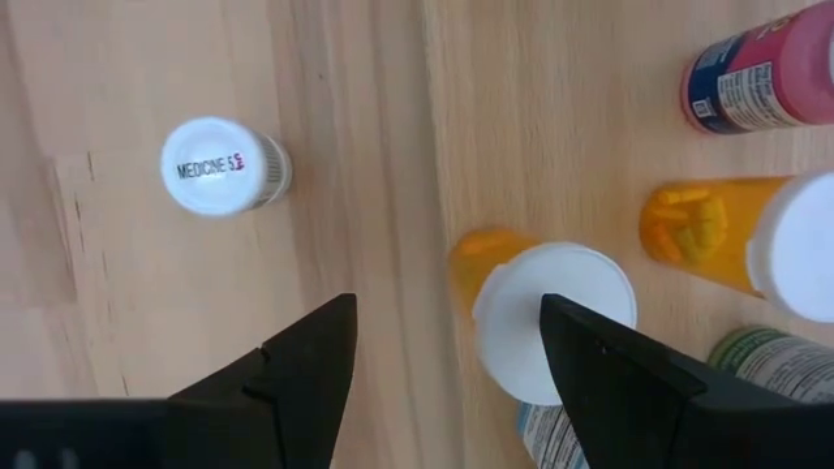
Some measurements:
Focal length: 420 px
Could the gripper sweep through the whole left half of the photo and hit the pink bottle seen at (755, 72)?
Answer: no
If you spun the picture half a turn, which of the pink bottle seen at (755, 72) or the orange bottle seen at (520, 323) would sit lower in the frame?
Answer: the pink bottle
If you trim the photo inward from its left edge, which gets cut off first, the orange bottle seen at (520, 323) or the pink bottle seen at (755, 72)?
Answer: the orange bottle
In a top-to-bottom list of what's in the photo, would the pink bottle seen at (755, 72) be placed after the orange bottle seen at (520, 323)?
Answer: no
